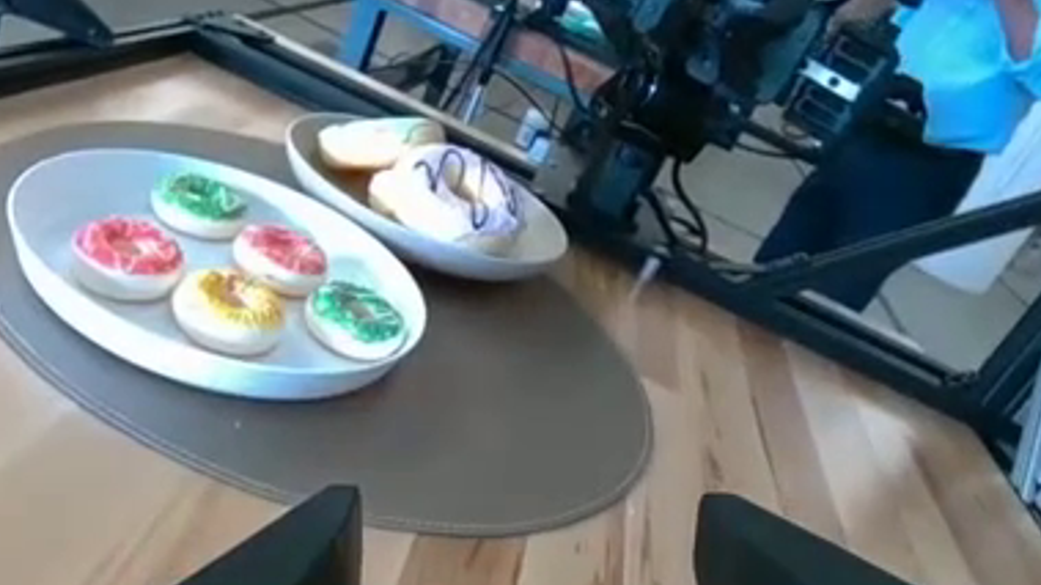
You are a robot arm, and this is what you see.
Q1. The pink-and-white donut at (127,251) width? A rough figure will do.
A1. Probably around 46 mm.

